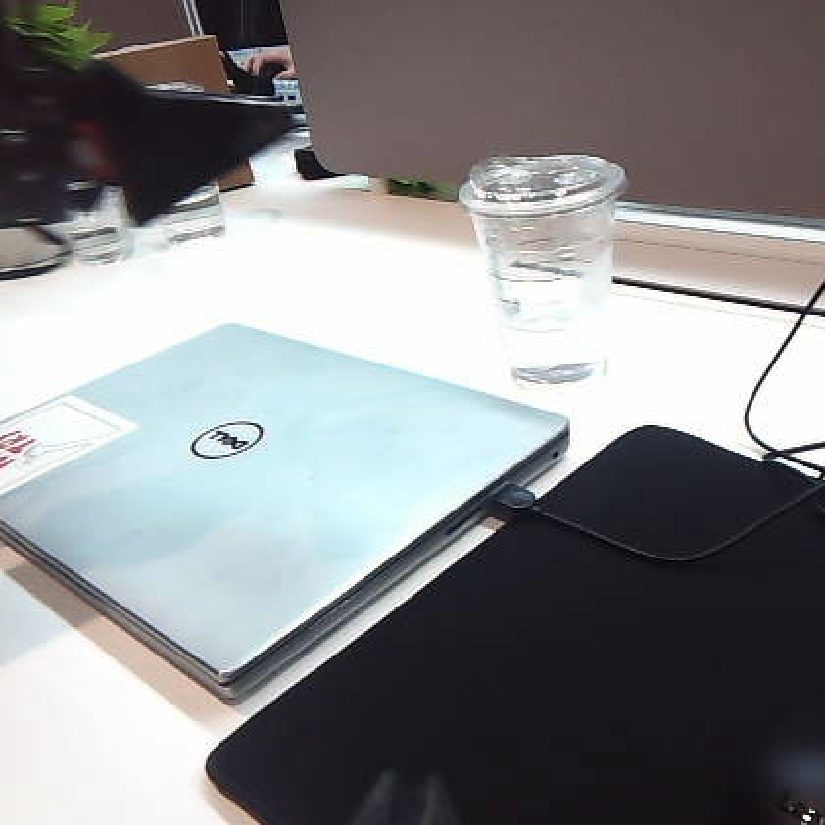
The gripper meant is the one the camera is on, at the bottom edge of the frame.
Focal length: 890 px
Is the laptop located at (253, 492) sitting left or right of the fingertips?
Left, as far as I can tell.
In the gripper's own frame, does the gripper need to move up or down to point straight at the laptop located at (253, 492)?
Go down.
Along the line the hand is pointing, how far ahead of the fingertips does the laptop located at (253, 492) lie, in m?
0.305 m forward.
